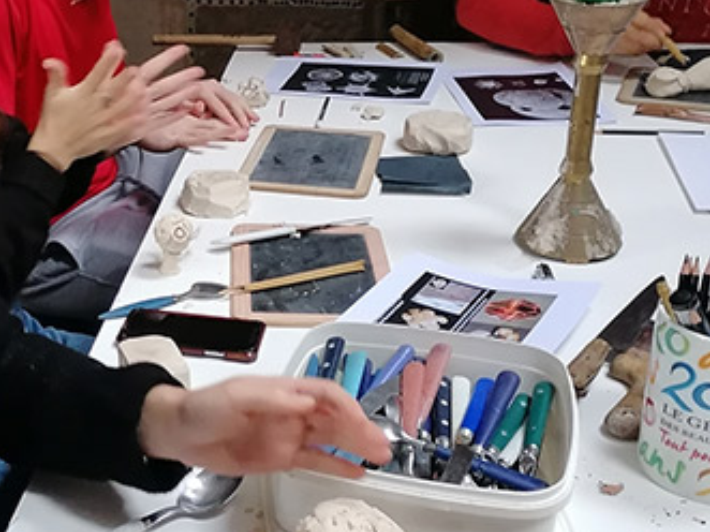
If you measured straight from the plastic storage container @ column 434, row 503 to the brass candlestick holder @ column 573, row 187 with a ruler, what would you get (m)?
Answer:
0.52 m
Give an estimate of the overall length of the brass candlestick holder @ column 573, row 187. Measure in m.
Answer:
0.22 m
How far is the brass candlestick holder @ column 573, row 187 from where the picture was taken (m)?
Answer:
1.53 m
What's the distance from my viewpoint to the spoon on table @ column 183, row 507 (m)?
Answer:
1.21 m
